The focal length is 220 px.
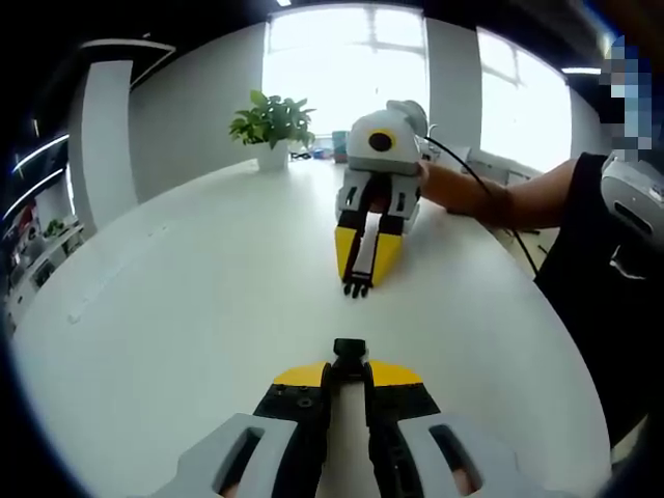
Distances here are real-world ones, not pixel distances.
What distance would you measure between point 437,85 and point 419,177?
7.643 feet

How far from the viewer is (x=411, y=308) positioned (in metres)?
0.17

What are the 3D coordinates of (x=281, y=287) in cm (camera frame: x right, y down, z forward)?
(-5.6, 2.5, 19.9)

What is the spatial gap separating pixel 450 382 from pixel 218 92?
2867 mm

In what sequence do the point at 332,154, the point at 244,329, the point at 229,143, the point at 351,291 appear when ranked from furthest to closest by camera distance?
the point at 229,143 → the point at 332,154 → the point at 351,291 → the point at 244,329

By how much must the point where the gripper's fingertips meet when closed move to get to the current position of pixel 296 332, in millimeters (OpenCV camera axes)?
(-32, 2, 31)

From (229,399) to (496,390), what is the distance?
0.568 feet

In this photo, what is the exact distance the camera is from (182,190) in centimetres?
70.3

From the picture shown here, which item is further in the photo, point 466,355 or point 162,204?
point 162,204

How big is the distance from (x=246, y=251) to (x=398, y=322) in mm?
199

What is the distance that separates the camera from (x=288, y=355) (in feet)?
0.45

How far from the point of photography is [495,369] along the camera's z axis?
115 mm

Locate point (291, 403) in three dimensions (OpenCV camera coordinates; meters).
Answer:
(-0.020, 0.055, 0.071)

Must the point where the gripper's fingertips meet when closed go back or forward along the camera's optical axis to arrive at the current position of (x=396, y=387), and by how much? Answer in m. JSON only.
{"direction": "back", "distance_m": 0.046}

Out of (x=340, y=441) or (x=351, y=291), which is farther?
(x=351, y=291)

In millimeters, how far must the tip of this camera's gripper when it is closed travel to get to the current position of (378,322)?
49

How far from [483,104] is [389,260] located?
2.64 metres

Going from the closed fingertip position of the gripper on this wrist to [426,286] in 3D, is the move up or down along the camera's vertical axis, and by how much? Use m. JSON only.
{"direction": "up", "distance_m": 0.026}

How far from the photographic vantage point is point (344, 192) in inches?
8.71

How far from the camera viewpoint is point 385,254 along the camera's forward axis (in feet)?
0.64

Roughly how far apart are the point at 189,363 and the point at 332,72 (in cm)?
252.7

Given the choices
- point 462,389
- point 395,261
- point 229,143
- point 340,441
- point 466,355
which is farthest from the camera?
point 229,143

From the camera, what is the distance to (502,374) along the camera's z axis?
0.11 meters

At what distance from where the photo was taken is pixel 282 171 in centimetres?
78.1

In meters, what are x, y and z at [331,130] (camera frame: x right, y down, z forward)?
(-0.113, -1.367, 2.007)

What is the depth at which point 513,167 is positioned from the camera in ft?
5.94

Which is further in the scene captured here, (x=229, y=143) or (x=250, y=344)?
(x=229, y=143)
